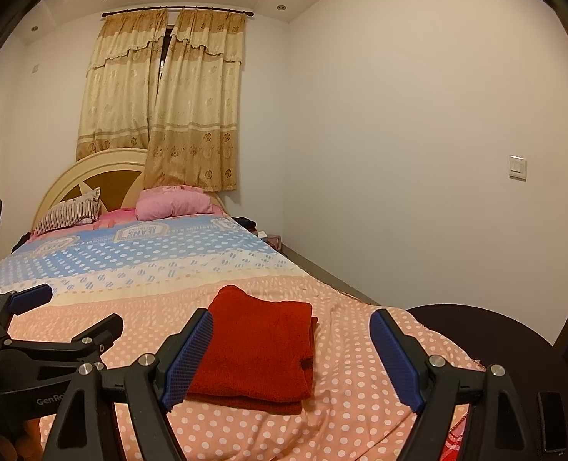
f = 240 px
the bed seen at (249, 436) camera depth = 215 millimeters.
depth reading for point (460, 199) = 906 millimeters.
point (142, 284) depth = 610 millimeters.
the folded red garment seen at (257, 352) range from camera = 321 millimeters.
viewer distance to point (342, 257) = 1718 millimeters.
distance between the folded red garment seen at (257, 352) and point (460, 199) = 1122 millimeters.
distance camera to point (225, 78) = 1811 millimeters.
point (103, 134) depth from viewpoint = 1423 millimeters.
